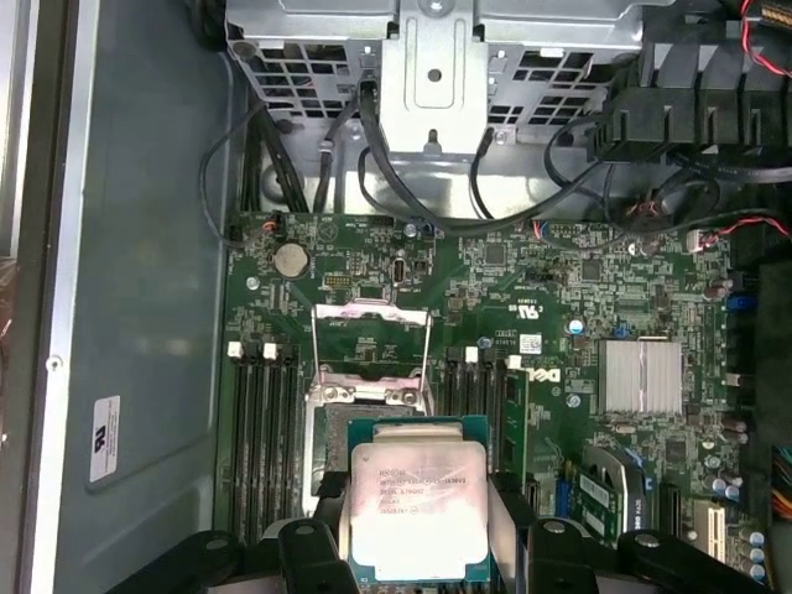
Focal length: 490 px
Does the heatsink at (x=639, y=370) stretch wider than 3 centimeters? Yes
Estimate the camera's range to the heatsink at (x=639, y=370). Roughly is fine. 28 centimeters
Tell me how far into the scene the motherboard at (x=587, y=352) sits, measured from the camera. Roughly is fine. 29 centimeters
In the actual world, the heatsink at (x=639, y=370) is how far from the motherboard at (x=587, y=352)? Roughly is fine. 3 centimeters
